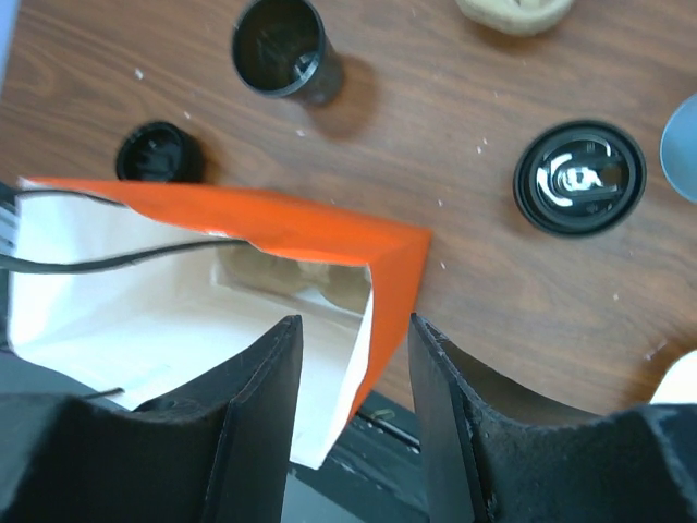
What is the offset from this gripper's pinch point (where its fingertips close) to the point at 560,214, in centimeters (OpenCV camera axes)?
(15.2, -5.8, 16.6)

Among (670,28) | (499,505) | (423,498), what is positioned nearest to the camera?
(499,505)

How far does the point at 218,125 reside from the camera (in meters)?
0.505

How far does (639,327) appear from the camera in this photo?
1.319 feet

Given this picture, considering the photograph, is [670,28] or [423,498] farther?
[423,498]

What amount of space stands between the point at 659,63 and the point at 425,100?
0.208m

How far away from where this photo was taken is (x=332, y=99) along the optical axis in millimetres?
462

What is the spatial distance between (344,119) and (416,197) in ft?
0.379

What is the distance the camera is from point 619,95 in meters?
0.387

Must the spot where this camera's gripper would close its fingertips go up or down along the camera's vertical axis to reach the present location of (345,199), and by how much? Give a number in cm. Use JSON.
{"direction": "up", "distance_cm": 9.2}

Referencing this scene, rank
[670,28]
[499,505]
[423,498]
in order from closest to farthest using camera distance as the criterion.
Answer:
[499,505], [670,28], [423,498]

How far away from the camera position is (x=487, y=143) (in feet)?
1.387

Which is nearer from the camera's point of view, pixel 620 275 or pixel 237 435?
pixel 237 435

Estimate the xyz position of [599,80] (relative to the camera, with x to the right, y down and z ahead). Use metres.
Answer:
(0.223, -0.173, 0.390)

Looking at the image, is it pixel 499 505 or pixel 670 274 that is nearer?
pixel 499 505

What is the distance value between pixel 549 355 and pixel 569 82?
26.4cm

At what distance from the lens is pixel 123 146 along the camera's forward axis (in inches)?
19.24

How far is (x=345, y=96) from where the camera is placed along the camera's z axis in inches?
18.02

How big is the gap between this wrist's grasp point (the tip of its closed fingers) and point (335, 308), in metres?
0.302

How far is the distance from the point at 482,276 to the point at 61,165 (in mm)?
571

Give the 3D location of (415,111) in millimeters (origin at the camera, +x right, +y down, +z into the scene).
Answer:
(60, -161, 439)

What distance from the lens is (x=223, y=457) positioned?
0.204 ft

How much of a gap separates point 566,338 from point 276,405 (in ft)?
1.294

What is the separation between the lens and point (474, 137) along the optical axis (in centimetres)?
42.6

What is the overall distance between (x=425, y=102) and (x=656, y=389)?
358 millimetres

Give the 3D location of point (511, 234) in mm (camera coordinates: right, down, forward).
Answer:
(154, -33, 426)

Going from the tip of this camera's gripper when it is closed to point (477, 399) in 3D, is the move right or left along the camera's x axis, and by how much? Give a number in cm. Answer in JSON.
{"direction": "right", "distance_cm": 2.2}
